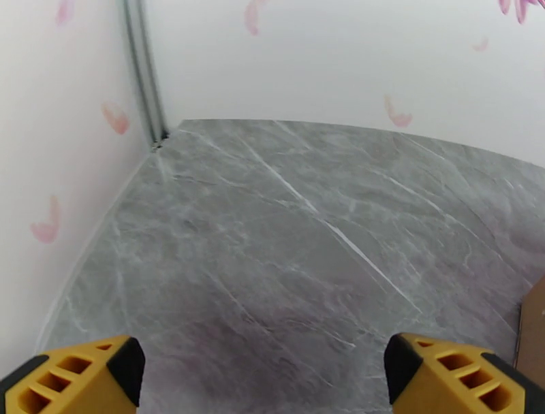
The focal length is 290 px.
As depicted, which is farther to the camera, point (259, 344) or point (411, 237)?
point (411, 237)

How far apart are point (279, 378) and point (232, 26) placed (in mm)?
425

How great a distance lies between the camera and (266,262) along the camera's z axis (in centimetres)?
25.2

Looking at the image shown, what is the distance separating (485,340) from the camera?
6.75 inches

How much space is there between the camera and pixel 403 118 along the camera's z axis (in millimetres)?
399

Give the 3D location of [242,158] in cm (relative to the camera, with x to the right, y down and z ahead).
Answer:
(-3.1, -7.0, 36.7)

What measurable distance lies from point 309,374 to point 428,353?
13.2cm

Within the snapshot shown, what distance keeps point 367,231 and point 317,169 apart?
110 mm

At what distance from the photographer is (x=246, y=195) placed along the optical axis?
31.5 centimetres

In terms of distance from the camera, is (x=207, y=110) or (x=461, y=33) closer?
(x=461, y=33)

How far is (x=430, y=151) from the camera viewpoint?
37.8 centimetres

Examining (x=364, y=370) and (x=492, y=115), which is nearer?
(x=364, y=370)

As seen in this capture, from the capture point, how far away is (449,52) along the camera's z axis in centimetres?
30.4

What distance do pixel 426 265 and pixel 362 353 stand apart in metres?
0.111

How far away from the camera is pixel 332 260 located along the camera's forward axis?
0.250 meters

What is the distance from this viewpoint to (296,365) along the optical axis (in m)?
0.184

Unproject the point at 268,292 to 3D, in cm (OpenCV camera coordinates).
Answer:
(0.2, 6.5, 23.0)

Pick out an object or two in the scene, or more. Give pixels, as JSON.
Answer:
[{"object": "box", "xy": [533, 327]}]
